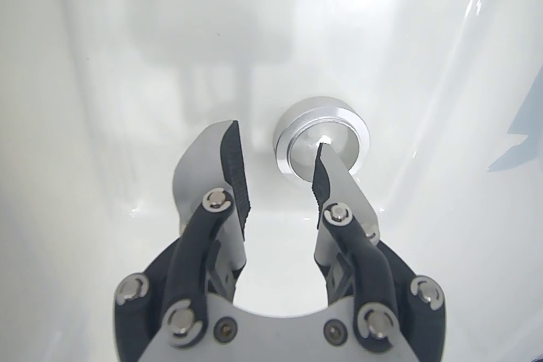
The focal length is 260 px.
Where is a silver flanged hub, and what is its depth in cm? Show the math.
Pixel: (313, 121)
Edge pixels: (274, 147), (367, 128)
Size in pixels = sqrt((367 - 274)^2 + (147 - 128)^2) = 95 px
Physical size: about 4.8 cm
Distance from the camera = focal length * physical size / size in pixels = 260 * 4.8 / 95 = 13.1 cm
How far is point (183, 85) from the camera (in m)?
0.120
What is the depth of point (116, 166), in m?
0.135
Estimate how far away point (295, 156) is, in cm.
14.4
